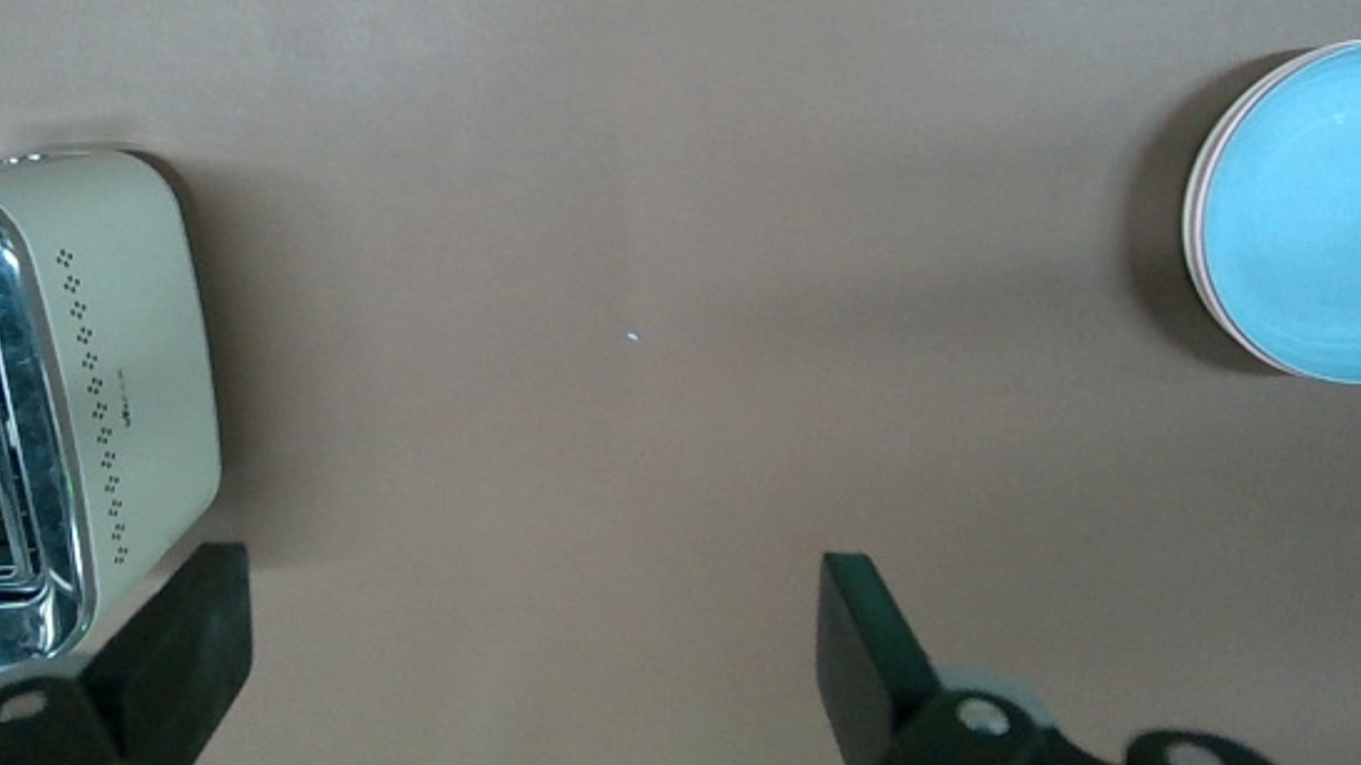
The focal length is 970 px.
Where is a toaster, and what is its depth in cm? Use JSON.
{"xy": [16, 297], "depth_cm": 44.0}
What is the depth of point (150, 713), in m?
0.12
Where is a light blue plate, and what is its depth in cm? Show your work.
Pixel: (1289, 272)
Edges: (1287, 68), (1287, 370)
Apparent size = 370 - 68 = 302 px
Physical size: about 17.5 cm
Depth = focal length * physical size / apparent size = 970 * 17.5 / 302 = 56.2 cm
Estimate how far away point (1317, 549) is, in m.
0.62
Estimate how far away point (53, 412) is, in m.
0.45
